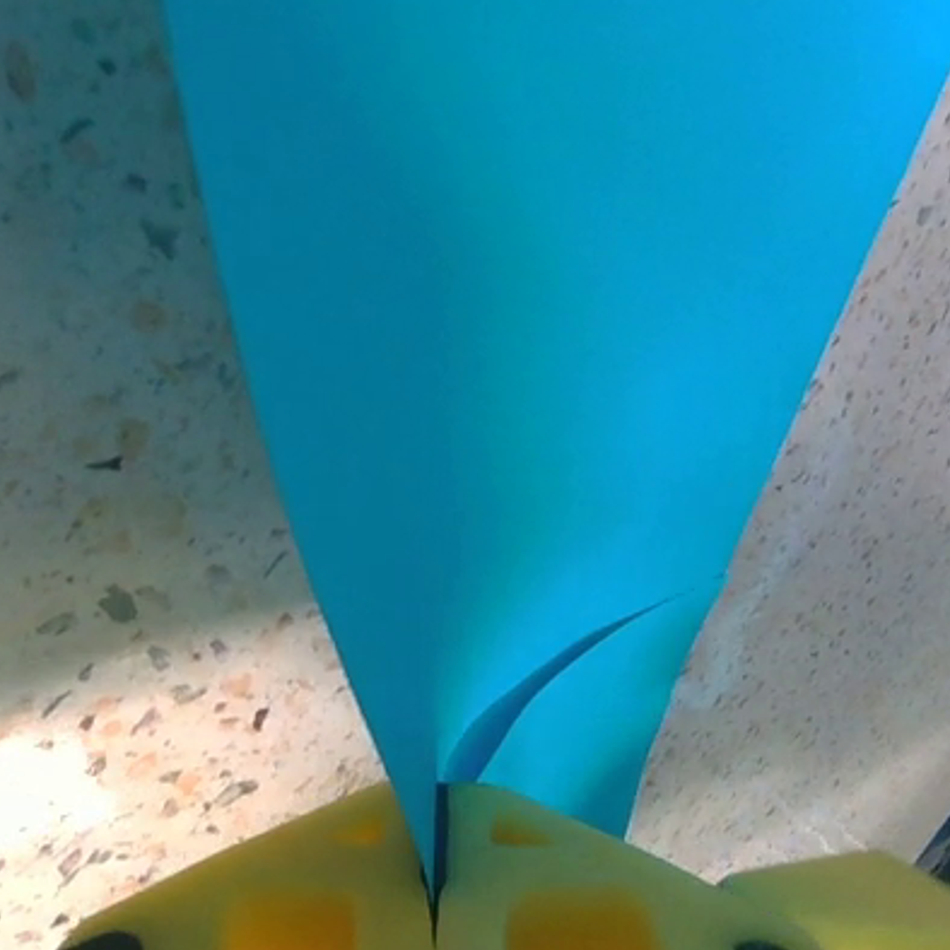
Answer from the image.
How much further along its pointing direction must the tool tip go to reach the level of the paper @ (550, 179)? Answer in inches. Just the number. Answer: 1.2
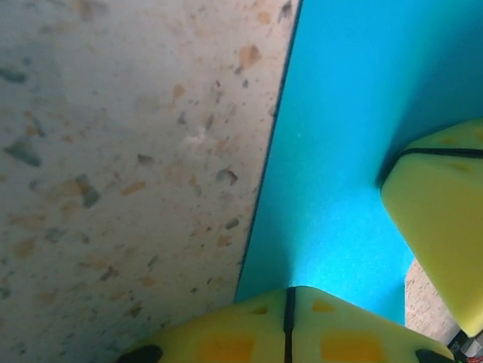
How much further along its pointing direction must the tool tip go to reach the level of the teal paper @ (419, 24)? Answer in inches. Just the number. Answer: 0.7
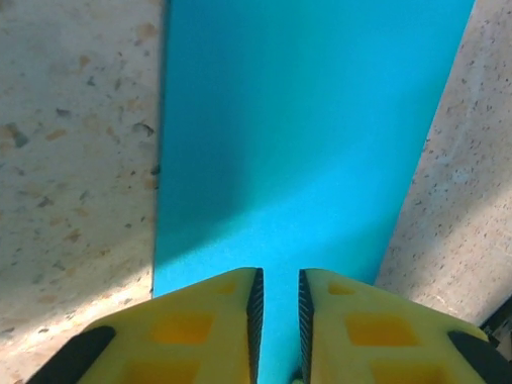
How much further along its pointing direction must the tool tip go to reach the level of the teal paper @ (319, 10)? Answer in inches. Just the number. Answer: 1.2
